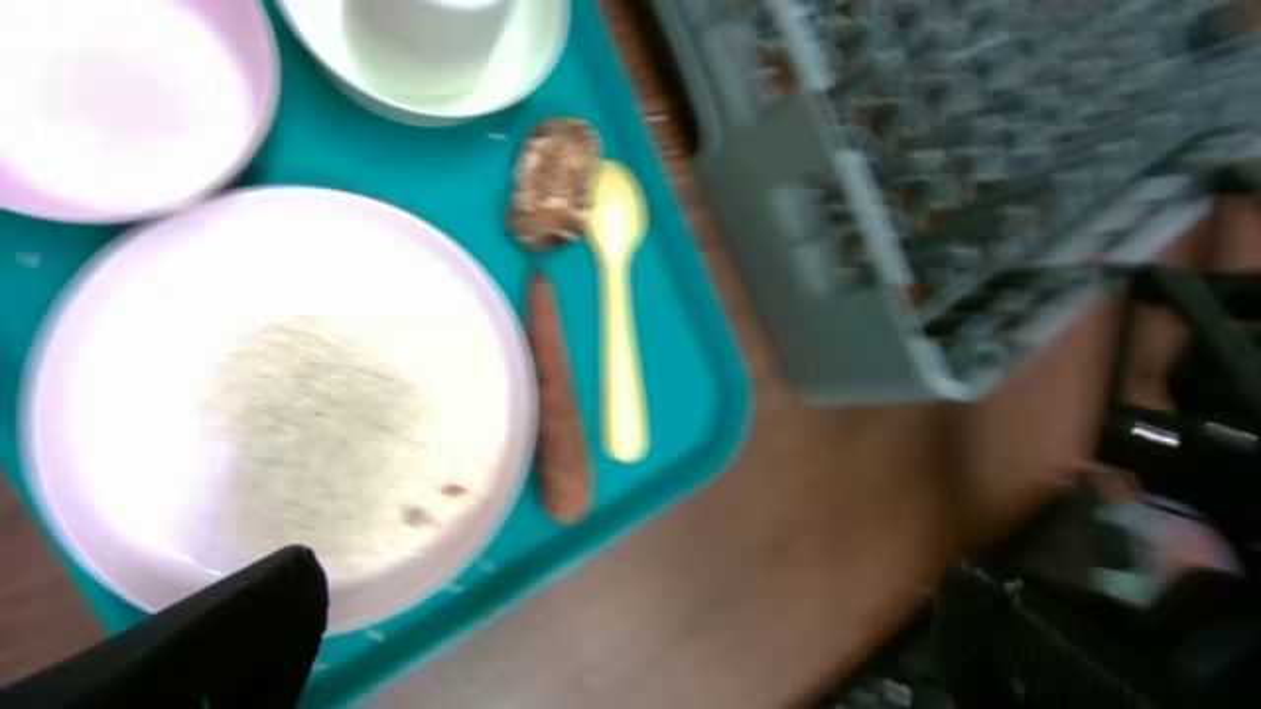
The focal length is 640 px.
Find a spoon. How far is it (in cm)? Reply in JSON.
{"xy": [619, 209], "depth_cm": 33.5}
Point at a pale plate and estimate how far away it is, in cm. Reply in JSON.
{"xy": [278, 253], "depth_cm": 27.3}
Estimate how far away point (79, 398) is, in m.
0.240
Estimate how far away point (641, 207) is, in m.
0.344
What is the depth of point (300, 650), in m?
0.089
